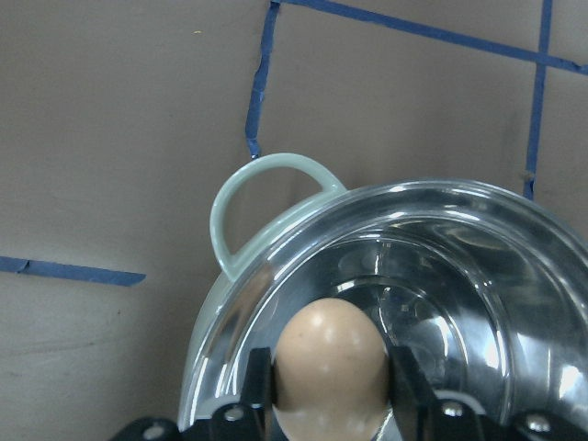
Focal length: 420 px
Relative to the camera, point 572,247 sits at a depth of 21.3 centimetres.
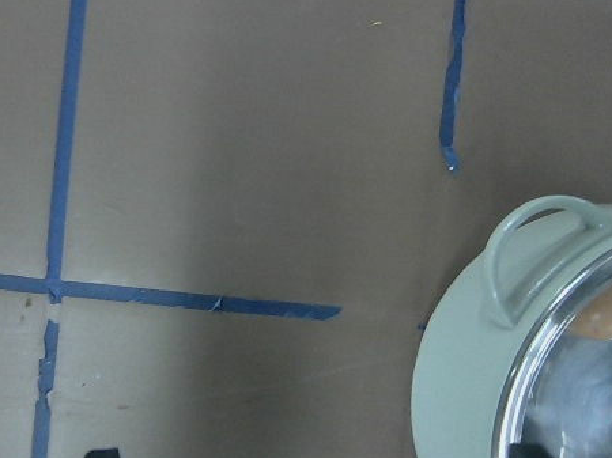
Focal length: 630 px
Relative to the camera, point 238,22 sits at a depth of 41.1 centimetres.
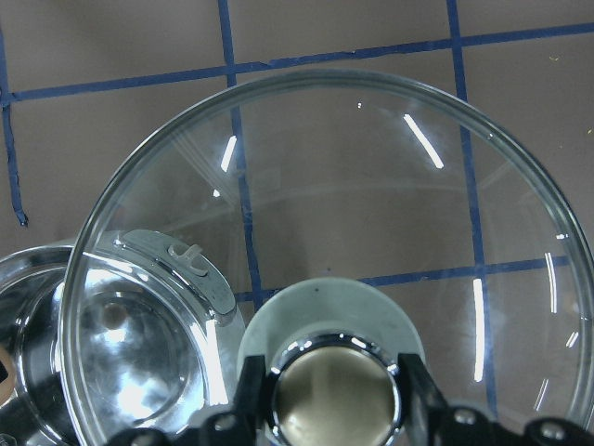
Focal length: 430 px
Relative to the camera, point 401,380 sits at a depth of 14.9 centimetres.
